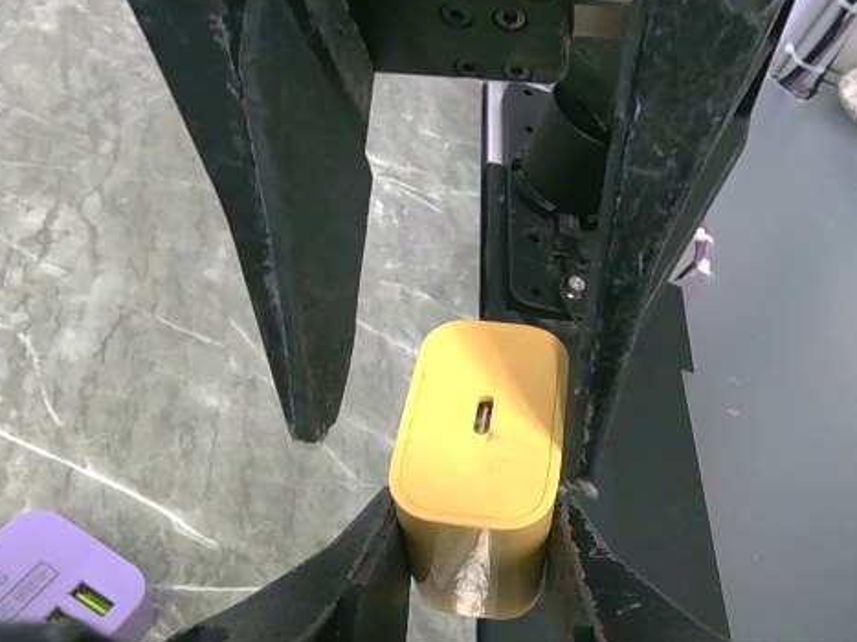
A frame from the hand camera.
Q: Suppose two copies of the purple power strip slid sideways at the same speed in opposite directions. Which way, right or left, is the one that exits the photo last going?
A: right
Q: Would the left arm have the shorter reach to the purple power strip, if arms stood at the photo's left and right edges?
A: yes
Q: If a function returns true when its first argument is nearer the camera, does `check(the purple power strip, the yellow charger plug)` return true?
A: no
